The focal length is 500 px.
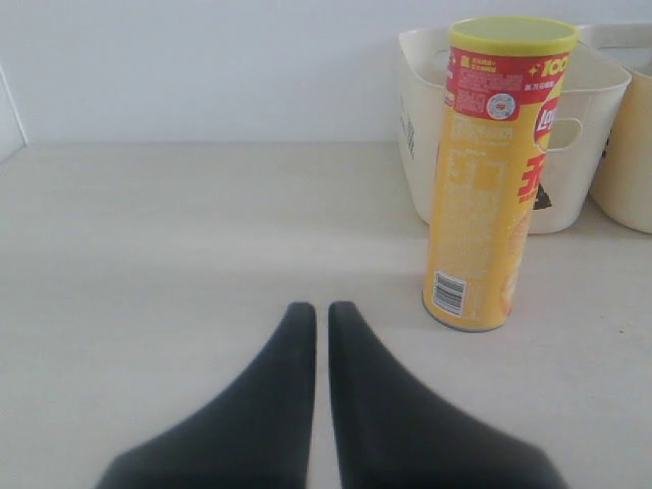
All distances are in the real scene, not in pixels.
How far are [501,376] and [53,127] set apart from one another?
0.641 meters

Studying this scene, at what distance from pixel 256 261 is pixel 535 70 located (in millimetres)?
276

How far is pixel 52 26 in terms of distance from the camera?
24.16 inches

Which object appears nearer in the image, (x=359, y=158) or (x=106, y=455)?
(x=106, y=455)

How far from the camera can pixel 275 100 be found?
2.137 feet

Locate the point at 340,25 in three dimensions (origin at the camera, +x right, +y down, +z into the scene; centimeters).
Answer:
(2.0, -23.3, 59.8)

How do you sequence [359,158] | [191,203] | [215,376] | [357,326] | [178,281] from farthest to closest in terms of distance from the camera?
[359,158]
[191,203]
[178,281]
[215,376]
[357,326]

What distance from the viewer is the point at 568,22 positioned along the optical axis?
58.7 cm

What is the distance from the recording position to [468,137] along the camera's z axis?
0.985 feet

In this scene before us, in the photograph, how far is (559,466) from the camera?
0.916 ft

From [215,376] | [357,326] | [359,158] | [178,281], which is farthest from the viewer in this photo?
[359,158]

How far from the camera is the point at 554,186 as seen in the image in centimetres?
43.7

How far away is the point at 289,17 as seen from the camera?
596 mm

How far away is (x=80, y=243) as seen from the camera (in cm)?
48.3

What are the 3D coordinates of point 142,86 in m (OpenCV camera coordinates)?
(-0.234, -0.174, 0.649)

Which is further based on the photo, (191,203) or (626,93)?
(191,203)

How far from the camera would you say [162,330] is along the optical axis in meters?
0.379

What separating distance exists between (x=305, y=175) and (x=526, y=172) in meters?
0.325

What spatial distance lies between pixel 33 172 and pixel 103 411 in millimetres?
415

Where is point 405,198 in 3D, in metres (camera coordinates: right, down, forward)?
(0.089, -0.026, 0.541)

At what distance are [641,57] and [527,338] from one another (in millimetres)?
431

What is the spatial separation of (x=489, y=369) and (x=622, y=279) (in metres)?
0.162
